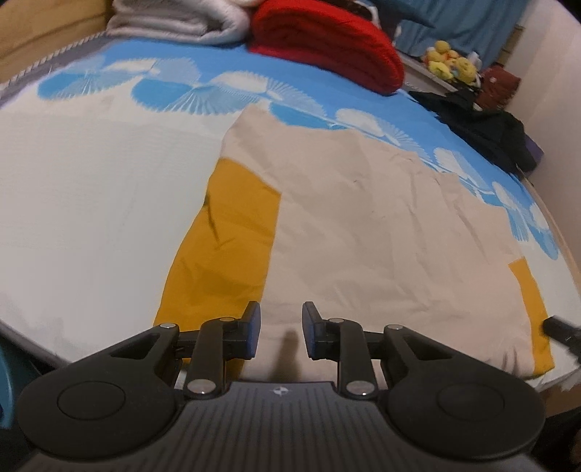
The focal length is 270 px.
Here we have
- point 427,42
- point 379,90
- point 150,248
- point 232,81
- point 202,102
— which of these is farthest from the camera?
point 427,42

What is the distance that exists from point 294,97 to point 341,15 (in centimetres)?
43.4

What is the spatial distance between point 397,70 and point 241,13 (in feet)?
1.876

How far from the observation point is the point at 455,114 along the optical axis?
0.957m

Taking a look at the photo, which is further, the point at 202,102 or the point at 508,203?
the point at 508,203

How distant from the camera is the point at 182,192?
29.6cm

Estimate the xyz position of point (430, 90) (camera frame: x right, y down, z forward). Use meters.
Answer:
(0.830, -0.868, 1.186)

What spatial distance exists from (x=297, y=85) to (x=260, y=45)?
30.3 centimetres

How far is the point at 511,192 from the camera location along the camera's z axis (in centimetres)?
76.4

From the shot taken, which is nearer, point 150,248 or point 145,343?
point 145,343

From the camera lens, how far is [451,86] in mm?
1139

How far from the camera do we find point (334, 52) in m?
0.740

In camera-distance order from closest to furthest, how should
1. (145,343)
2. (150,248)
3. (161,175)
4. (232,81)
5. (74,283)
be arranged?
(145,343), (74,283), (150,248), (161,175), (232,81)

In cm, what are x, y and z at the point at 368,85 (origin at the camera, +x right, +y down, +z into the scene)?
(30.6, -57.3, 82.5)

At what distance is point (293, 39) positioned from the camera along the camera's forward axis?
712mm

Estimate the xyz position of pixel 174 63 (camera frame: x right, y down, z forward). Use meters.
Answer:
(-0.282, -0.464, 0.544)

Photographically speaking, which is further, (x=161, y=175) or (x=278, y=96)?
(x=278, y=96)

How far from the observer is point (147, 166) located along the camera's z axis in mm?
306

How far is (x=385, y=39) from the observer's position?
2.281 ft

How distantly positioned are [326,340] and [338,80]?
2.999 ft

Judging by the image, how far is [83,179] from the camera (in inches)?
10.32

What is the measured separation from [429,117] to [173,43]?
1005 millimetres

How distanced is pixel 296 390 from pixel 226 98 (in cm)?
53.8
